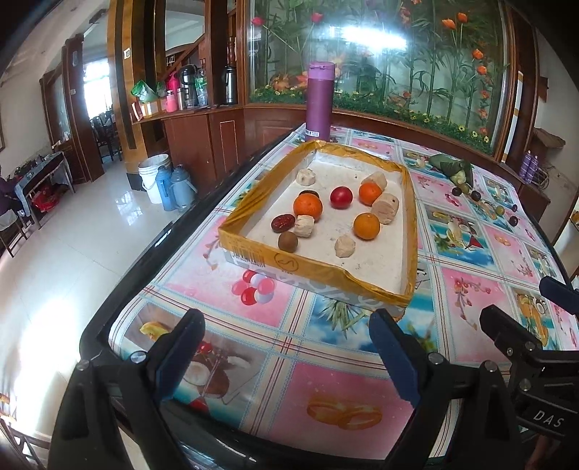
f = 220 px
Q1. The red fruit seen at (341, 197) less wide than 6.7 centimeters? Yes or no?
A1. yes

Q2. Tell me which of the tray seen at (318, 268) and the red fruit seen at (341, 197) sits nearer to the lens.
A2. tray

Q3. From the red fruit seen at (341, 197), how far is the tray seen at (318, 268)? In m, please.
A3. 0.152

